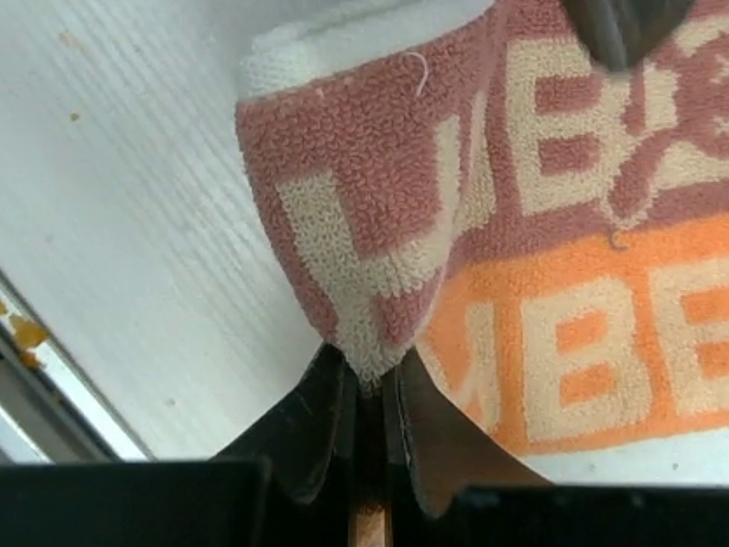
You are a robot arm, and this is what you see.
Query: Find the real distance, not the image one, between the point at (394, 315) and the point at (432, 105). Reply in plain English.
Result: Approximately 3.4 centimeters.
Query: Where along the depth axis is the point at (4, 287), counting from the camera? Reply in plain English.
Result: That's 19.7 centimeters.
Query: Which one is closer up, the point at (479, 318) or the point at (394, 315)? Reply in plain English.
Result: The point at (394, 315) is closest.
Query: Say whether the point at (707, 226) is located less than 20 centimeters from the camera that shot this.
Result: yes
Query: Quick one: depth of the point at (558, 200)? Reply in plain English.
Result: The depth is 16.7 centimeters.
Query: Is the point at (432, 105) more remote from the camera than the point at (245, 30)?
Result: no
